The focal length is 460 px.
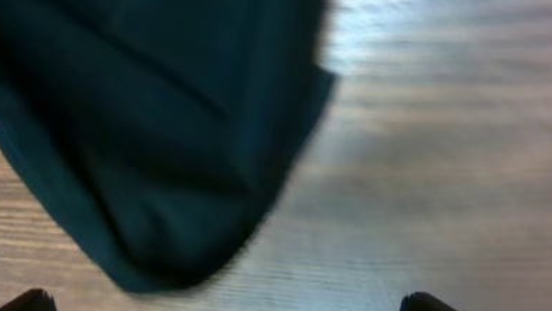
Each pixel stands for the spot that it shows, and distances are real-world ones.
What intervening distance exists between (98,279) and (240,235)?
78 millimetres

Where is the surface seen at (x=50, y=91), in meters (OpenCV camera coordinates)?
(-0.106, -0.030, 0.204)

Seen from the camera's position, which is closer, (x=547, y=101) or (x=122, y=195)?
(x=547, y=101)

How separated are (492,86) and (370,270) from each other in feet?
0.275

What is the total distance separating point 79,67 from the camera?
0.653 ft

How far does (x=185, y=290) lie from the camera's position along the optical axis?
0.208 m

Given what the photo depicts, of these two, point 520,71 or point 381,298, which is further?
point 381,298

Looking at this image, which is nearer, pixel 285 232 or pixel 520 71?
pixel 520 71

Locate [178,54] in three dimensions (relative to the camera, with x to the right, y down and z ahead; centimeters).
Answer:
(-4.1, -4.3, 19.0)

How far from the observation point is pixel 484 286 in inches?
7.28

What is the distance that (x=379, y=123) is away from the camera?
183mm

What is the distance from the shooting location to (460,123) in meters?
0.177

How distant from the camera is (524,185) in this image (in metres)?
0.177

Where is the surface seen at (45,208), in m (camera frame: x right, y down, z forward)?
(-0.113, 0.026, 0.214)

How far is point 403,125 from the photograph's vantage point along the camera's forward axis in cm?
18.1

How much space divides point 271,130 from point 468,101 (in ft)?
0.242

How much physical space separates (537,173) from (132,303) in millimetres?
180

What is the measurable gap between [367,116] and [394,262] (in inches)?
2.33

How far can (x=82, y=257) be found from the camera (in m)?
0.216

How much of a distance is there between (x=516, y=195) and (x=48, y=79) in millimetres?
202

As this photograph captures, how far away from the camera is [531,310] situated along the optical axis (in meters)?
0.183
